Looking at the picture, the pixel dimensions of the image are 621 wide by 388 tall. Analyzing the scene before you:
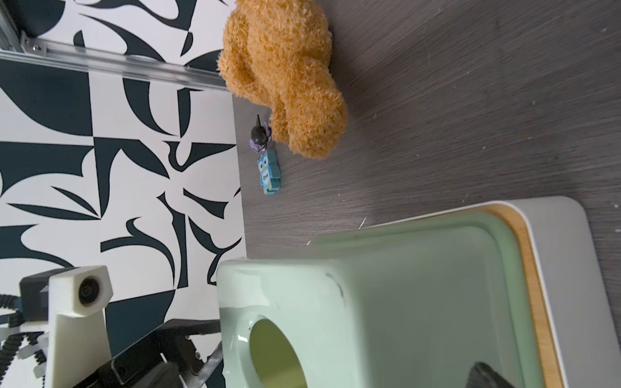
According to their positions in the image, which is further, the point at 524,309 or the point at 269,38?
the point at 269,38

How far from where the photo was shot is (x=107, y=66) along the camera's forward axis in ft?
2.227

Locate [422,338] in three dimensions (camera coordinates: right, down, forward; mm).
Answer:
(40, 48, 103)

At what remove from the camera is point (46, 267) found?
607mm

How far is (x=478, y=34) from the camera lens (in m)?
0.250

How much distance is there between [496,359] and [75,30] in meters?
0.781

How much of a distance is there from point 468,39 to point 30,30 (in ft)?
2.423

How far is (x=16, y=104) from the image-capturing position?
0.612 meters

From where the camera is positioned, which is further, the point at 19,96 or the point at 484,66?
the point at 19,96

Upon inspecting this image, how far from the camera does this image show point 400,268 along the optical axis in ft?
0.345

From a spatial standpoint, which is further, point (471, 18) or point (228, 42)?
point (228, 42)

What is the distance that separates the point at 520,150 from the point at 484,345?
6.45 inches

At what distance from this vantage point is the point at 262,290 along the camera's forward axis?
0.157 meters

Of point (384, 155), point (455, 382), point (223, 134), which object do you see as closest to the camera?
point (455, 382)

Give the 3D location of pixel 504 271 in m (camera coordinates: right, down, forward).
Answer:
(0.092, 0.034, 0.134)

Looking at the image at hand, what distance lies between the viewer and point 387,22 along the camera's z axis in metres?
0.336

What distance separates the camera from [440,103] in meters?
0.281

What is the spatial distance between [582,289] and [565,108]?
0.117 m

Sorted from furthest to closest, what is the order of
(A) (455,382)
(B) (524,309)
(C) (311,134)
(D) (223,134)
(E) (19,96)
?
(D) (223,134)
(E) (19,96)
(C) (311,134)
(B) (524,309)
(A) (455,382)

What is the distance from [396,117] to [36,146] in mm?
691

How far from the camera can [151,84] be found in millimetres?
743

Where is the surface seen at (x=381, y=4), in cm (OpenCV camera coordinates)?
(8.2, -19.9, 34.3)
